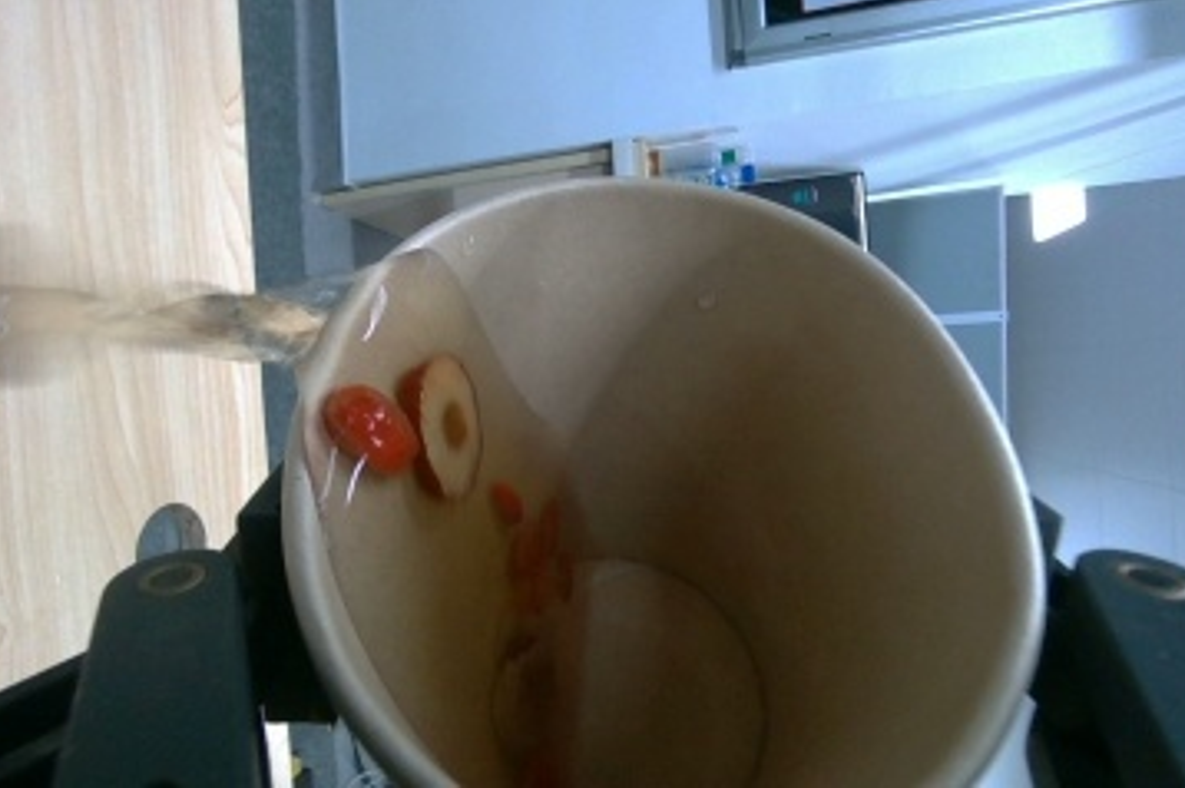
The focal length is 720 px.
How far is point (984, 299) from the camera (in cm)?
194.8
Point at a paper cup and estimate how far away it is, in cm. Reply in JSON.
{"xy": [776, 455], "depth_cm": 11.4}
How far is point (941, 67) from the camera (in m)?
1.275
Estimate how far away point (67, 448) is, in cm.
32.7
